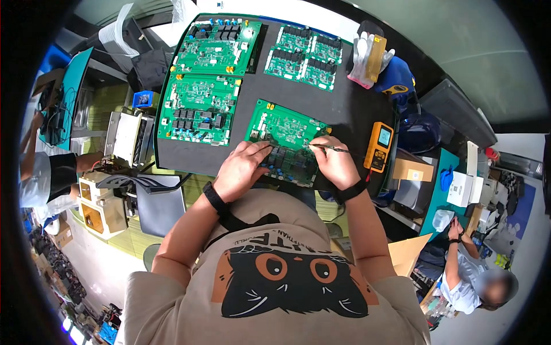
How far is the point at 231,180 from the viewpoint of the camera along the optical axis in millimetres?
318

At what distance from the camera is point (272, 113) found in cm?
40.8

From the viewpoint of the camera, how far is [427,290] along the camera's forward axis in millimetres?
1319

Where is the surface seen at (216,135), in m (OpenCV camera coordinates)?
(-0.174, -0.095, 0.394)

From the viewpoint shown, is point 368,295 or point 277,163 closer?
point 368,295

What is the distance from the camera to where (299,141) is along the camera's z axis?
435 millimetres

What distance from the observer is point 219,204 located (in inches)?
12.37

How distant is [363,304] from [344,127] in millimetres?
428

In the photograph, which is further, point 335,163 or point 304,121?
point 304,121

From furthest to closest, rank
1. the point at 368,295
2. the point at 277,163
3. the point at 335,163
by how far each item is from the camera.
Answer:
the point at 277,163, the point at 335,163, the point at 368,295

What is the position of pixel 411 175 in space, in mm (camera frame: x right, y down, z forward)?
(540, 3, 637)

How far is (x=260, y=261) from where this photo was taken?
195mm

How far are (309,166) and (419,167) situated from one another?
0.581 metres

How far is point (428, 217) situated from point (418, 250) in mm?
240

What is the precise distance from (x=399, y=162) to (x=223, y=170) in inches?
25.01

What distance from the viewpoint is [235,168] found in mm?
323

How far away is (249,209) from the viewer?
0.348 meters

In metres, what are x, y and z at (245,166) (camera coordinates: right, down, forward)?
(-0.080, -0.016, 0.326)

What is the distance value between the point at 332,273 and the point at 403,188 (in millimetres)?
1224

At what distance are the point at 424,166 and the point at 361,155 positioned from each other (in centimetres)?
47.2

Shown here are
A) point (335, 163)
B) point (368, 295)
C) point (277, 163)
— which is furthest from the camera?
point (277, 163)

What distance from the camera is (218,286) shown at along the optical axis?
0.515ft
